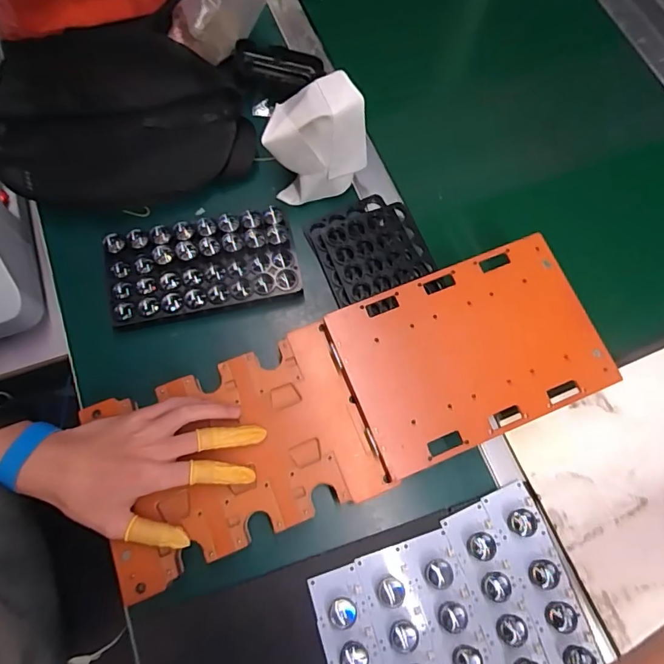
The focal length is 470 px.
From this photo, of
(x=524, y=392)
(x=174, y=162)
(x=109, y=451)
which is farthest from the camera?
(x=174, y=162)

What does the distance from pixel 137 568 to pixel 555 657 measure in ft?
1.167

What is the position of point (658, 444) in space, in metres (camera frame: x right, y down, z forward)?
(0.318, 0.110, 0.459)

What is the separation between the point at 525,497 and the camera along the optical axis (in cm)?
43.7

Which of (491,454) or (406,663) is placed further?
(491,454)

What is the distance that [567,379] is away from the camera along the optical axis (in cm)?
42.9

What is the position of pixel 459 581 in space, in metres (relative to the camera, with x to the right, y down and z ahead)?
(0.111, 0.218, 0.411)

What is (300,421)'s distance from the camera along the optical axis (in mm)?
431

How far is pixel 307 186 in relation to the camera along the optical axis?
0.515 meters

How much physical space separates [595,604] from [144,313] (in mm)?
495

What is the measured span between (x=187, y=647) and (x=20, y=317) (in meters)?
0.476

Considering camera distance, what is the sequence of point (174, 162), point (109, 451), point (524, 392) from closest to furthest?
point (109, 451) → point (524, 392) → point (174, 162)

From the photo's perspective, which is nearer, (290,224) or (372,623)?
(372,623)

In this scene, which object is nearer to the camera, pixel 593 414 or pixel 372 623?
pixel 372 623

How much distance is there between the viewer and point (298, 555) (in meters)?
0.427

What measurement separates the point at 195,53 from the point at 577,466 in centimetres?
62.0

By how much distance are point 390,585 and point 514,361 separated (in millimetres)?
227

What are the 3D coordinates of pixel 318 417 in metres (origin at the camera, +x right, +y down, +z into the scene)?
(-0.012, 0.079, 0.432)

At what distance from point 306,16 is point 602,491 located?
2.271 ft

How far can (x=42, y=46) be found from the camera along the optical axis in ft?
1.761

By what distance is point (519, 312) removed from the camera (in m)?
0.447

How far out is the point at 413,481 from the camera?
1.496ft

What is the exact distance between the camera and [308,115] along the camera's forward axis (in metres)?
0.444
